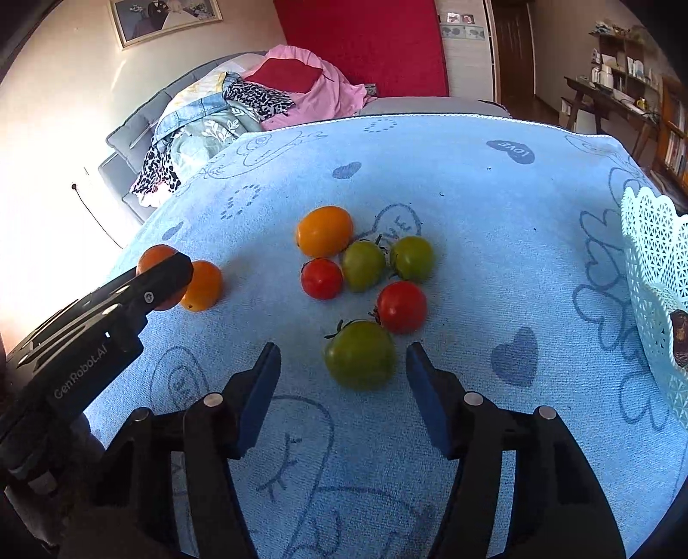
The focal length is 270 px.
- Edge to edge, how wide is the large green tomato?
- 3.5 centimeters
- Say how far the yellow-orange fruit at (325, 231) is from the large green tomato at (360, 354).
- 9.7 centimeters
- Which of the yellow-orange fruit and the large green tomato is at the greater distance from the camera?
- The yellow-orange fruit
